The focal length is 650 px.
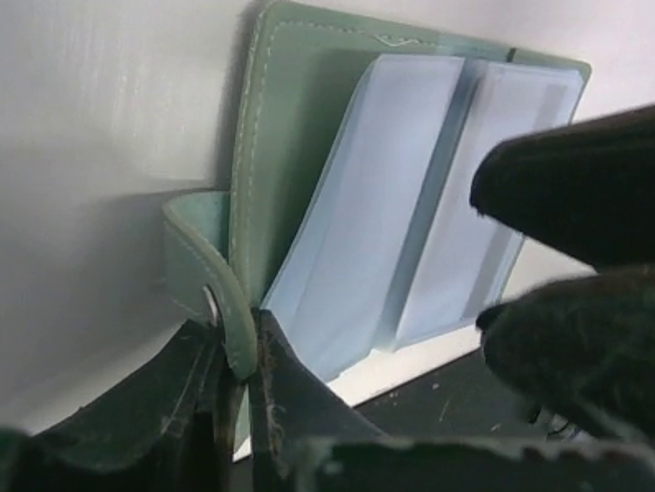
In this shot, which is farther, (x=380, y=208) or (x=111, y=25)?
(x=380, y=208)

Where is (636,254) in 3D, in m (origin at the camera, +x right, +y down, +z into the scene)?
(0.057, 0.002, 0.126)

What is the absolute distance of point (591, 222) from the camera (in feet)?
0.409

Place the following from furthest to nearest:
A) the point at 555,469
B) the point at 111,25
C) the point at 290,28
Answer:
the point at 290,28 → the point at 111,25 → the point at 555,469

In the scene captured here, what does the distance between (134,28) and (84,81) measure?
0.013 meters

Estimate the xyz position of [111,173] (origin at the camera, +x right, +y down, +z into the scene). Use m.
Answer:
(-0.042, -0.014, 0.122)

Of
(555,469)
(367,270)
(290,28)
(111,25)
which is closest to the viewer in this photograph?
(555,469)

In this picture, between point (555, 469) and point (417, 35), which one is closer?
point (555, 469)

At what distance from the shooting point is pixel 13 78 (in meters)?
0.101

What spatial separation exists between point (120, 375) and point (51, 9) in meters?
0.085

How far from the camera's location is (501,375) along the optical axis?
0.287ft

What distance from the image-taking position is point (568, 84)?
0.744 ft

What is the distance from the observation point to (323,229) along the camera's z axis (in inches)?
6.41

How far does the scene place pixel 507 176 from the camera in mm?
123

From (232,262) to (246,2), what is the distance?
5.7 cm

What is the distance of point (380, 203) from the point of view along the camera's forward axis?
17.6 cm

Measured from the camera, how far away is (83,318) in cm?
13.3

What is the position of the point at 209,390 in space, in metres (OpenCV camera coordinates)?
(-0.019, 0.024, 0.103)

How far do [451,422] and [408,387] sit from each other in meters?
0.061

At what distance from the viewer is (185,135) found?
13.0cm

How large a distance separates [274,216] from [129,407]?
0.077 meters
